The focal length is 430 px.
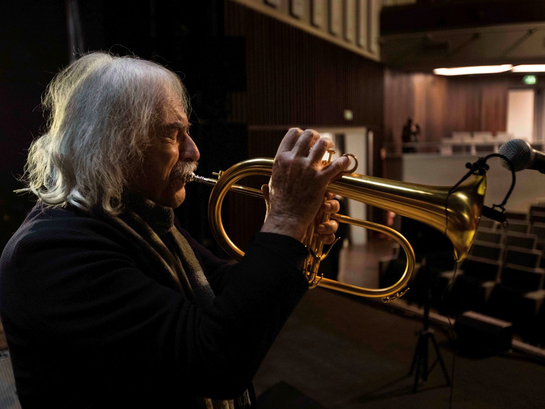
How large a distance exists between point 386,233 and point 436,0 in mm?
8844

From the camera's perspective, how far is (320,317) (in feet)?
12.3

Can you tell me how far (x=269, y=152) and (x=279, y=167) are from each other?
199 inches

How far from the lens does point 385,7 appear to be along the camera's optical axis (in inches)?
339

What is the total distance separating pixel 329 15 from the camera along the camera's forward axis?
23.5 ft

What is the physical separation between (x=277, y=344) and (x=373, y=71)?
6.94m

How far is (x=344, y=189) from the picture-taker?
40.8 inches

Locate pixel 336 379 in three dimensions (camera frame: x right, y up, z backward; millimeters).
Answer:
(415, -1135, -2778)

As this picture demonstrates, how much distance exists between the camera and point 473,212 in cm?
99

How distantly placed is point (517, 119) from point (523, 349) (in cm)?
1121

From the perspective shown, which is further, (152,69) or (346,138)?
(346,138)

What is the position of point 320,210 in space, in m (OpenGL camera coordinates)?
(0.12, -0.01, -1.06)

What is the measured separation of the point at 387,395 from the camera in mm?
2586

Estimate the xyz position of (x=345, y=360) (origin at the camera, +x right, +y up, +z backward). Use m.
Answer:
(0.52, -1.10, -3.02)

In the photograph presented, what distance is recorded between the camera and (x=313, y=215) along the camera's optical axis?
91cm

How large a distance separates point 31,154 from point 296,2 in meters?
5.98

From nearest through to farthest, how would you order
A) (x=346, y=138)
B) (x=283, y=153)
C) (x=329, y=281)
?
(x=283, y=153)
(x=329, y=281)
(x=346, y=138)

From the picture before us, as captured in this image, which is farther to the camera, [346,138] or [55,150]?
[346,138]

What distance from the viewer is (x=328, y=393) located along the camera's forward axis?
8.60 feet

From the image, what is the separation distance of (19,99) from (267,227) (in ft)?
11.8

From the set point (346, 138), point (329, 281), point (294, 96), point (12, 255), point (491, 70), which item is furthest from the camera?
point (491, 70)

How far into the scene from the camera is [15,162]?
378 cm

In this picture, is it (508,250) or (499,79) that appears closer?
(508,250)
